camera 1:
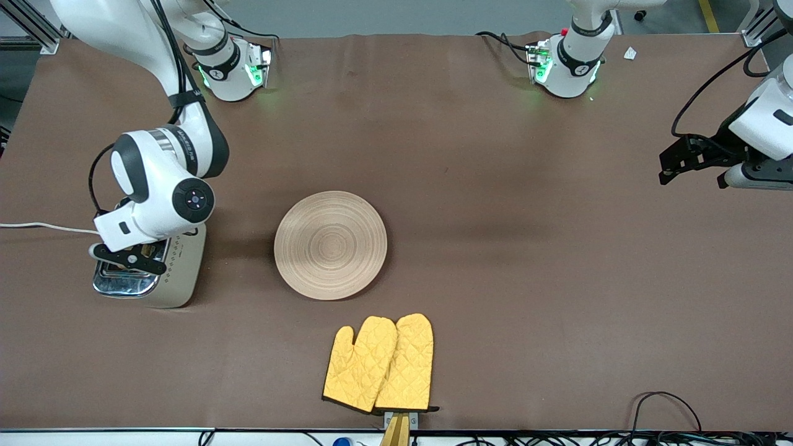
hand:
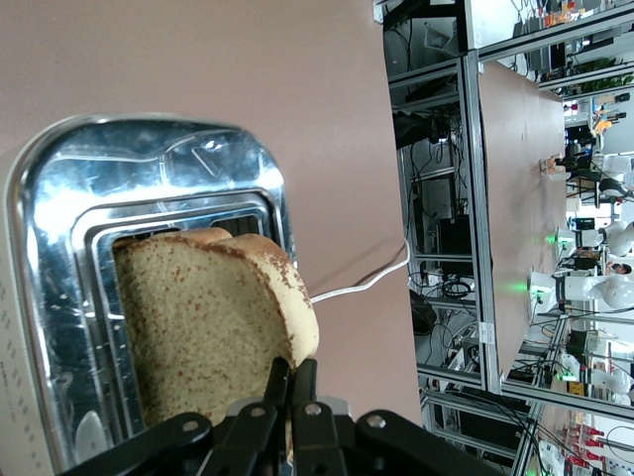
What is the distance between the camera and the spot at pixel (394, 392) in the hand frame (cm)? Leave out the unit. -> 73.8
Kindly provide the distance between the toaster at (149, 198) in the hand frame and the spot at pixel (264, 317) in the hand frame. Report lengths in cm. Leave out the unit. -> 7.9
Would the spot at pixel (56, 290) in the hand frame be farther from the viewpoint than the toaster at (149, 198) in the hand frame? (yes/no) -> No.
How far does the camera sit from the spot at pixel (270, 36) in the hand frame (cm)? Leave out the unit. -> 49.0
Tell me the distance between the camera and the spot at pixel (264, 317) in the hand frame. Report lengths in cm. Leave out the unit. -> 15.2
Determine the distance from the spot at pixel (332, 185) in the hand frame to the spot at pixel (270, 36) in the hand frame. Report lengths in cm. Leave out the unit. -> 22.1
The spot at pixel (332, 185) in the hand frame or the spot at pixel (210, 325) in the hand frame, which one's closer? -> spot at pixel (210, 325) in the hand frame
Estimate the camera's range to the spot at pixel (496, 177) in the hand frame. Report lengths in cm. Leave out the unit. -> 136.4
